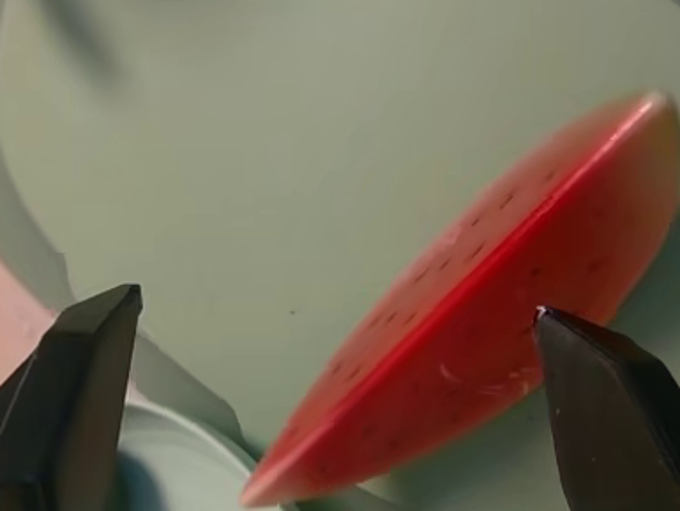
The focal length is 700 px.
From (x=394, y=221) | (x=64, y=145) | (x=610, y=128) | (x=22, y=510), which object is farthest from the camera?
(x=64, y=145)

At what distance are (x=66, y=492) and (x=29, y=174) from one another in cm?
24.7

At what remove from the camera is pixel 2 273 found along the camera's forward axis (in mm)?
308

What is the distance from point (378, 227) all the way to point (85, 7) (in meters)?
0.16

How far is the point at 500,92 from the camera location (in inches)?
7.64

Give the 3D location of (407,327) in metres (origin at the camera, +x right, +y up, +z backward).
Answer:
(0.014, -0.015, -0.149)

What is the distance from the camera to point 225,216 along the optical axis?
0.24 metres

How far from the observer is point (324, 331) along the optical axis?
224 millimetres

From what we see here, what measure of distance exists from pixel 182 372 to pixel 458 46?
0.15 metres

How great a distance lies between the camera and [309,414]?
0.551 feet

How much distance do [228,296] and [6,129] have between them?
0.470 feet

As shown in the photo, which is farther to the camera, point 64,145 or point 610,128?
point 64,145

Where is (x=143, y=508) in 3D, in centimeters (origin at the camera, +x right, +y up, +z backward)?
(-7.7, -9.9, -26.3)

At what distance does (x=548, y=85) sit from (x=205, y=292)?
13.2 centimetres

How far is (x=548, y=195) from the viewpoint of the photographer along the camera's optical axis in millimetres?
131

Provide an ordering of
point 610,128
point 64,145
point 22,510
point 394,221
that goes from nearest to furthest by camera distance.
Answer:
point 22,510 < point 610,128 < point 394,221 < point 64,145

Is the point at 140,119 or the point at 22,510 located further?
the point at 140,119

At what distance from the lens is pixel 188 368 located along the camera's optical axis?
0.25 metres

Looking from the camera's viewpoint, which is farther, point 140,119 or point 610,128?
point 140,119

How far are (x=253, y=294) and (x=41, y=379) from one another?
150 mm

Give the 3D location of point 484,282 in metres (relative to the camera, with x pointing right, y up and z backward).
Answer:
(0.028, -0.005, -0.138)

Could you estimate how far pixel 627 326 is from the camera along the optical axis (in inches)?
7.04

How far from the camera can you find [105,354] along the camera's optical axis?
0.10 meters
